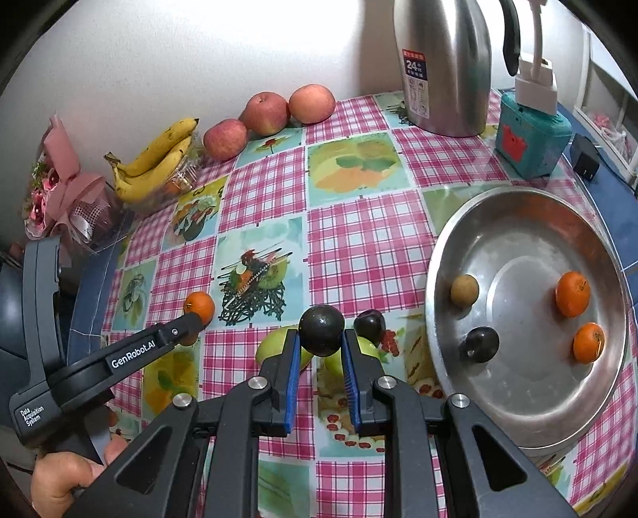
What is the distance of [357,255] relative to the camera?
0.727ft

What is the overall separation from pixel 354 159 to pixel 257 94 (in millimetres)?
219

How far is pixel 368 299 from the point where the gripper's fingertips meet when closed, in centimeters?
8.6

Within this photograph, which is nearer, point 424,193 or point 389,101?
point 424,193

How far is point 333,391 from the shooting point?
18.1 centimetres

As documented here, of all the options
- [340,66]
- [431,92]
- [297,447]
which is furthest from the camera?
[340,66]

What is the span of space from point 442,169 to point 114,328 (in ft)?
1.743

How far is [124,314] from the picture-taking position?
11.91 inches

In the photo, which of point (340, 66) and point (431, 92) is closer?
point (431, 92)

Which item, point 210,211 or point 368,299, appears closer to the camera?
point 368,299

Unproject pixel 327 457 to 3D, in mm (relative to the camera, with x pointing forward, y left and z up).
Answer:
(157, -8, -148)

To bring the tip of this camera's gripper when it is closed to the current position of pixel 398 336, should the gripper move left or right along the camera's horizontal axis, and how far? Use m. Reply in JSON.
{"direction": "right", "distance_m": 0.063}

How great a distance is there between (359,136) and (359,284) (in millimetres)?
212

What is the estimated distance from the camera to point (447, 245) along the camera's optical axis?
169 mm

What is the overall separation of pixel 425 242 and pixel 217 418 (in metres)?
0.207

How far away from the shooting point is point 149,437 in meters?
0.047

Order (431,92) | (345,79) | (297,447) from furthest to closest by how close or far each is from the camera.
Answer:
(345,79) → (431,92) → (297,447)

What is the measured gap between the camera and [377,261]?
21.4 centimetres

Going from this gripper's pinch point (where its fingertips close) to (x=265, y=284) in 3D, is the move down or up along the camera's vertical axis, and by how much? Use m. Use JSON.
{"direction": "up", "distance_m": 0.026}

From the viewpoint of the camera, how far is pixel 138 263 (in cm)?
33.6

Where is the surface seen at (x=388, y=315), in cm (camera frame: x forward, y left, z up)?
(19.2, -5.8, -3.4)

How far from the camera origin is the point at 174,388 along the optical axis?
0.223 meters

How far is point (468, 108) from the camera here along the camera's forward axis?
0.207m

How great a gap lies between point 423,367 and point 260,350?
126 millimetres

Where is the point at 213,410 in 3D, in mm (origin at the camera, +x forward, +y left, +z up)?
(68, 35, -46)

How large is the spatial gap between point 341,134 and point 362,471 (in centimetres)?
38.5

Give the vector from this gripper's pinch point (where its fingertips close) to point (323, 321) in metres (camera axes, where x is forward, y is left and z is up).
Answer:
(-0.014, -0.001, 0.014)
